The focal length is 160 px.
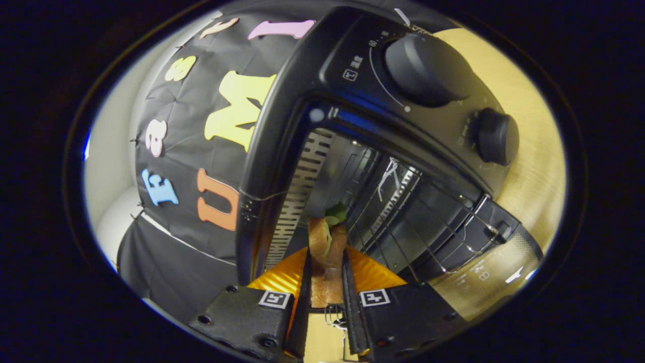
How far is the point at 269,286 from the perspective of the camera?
0.251ft

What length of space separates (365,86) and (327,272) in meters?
0.132

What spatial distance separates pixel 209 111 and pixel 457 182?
89.1cm

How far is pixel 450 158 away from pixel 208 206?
998 millimetres

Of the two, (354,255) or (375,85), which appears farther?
(354,255)

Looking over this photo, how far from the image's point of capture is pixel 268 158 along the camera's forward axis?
62 millimetres

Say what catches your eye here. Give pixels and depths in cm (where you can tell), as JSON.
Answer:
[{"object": "black toaster oven", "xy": [302, 91], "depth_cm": 4.9}, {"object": "sandwich", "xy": [327, 247]}]

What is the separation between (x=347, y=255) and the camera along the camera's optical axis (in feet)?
0.380

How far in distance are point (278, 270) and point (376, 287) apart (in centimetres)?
6.3

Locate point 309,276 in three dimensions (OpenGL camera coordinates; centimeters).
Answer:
(-1.1, -6.5, -9.2)

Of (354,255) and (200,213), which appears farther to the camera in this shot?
(200,213)

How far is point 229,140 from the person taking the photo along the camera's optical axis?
0.606 metres

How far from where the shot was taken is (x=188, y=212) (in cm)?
77.2

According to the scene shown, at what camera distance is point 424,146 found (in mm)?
61

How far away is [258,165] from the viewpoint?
63 mm

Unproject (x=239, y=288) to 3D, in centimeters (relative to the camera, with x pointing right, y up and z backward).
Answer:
(-4.5, -6.0, -6.1)

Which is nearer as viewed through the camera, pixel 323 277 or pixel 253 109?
pixel 323 277

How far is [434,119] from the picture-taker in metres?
0.053
